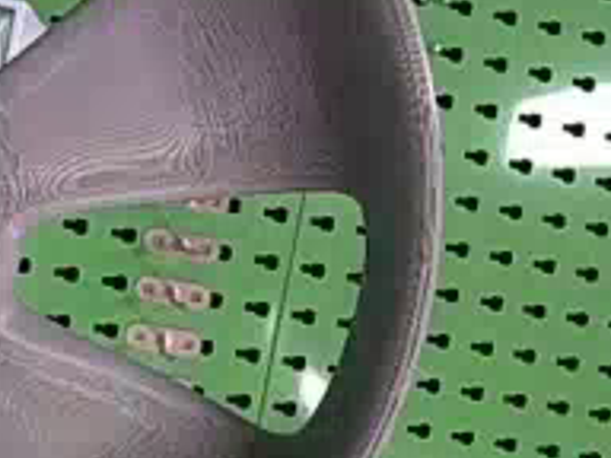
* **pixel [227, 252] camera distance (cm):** 71.1
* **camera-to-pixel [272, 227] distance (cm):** 71.5
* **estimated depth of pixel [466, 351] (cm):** 77.1
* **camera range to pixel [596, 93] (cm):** 78.2
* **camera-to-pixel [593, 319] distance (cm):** 80.0
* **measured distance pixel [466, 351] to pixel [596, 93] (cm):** 30.9
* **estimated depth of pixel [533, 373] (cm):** 79.0
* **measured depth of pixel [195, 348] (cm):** 70.6
